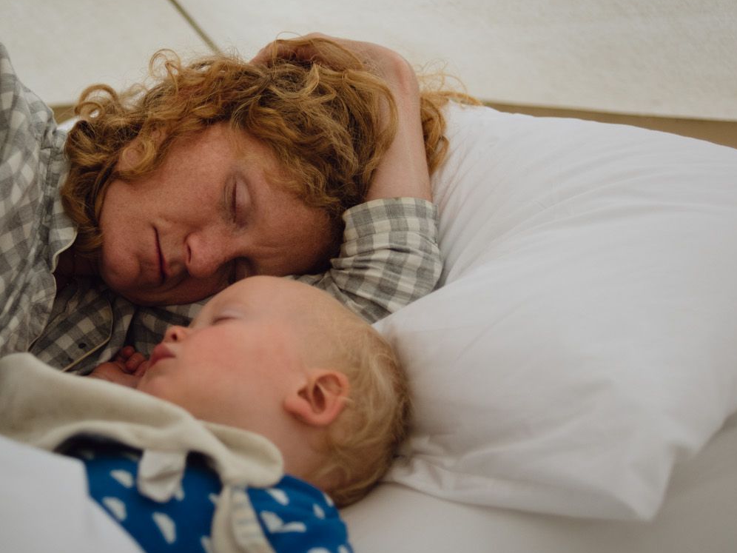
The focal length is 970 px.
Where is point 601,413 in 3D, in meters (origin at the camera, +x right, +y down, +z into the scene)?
(0.18, 0.10, 0.80)

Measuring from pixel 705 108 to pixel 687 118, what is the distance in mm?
54

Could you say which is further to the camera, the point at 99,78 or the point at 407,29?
the point at 99,78

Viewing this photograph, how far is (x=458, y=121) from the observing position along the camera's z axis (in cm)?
140

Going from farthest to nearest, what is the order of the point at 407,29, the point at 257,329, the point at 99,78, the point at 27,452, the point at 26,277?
the point at 99,78 → the point at 407,29 → the point at 26,277 → the point at 257,329 → the point at 27,452

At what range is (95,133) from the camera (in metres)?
1.16

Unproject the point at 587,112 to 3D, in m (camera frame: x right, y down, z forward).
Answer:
(0.38, -0.29, 1.76)

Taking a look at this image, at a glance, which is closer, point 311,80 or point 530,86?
point 311,80

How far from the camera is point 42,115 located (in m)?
1.14

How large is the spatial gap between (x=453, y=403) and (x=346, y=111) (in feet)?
1.50

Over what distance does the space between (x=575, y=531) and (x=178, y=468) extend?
0.31m

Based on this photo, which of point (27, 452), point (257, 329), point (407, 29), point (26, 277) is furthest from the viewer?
point (407, 29)

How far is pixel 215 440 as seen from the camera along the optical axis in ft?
2.54

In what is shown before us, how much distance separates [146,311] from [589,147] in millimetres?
573

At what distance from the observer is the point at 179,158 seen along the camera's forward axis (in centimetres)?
109

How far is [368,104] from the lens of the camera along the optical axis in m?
1.24

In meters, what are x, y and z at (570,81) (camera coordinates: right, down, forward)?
(0.34, -0.33, 1.69)

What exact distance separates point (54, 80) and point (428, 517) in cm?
151

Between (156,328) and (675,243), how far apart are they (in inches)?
24.0

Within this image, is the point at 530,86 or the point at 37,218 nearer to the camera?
the point at 37,218

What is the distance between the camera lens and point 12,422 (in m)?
0.85

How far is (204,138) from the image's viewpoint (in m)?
1.11

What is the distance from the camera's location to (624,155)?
1.14 metres
